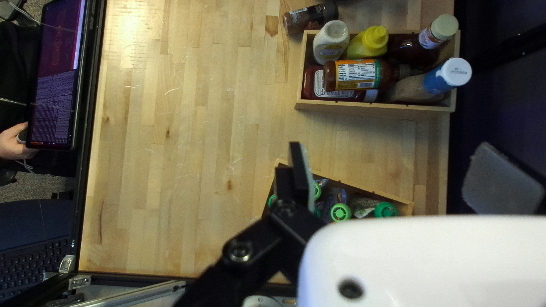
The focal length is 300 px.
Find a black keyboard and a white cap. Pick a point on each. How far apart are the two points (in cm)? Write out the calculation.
Black keyboard: at (31, 260), depth ≈ 80.2 cm
White cap: at (455, 70), depth ≈ 42.7 cm
Offset across the image ≈ 99.3 cm
Depth offset = 80.2 - 42.7 = 37.5 cm
Total distance = √(offset across the image² + depth offset²) = √(99.3² + 37.5²) = 106.1 cm
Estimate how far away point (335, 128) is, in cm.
64.1
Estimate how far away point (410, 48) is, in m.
0.505
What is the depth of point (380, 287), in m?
0.070
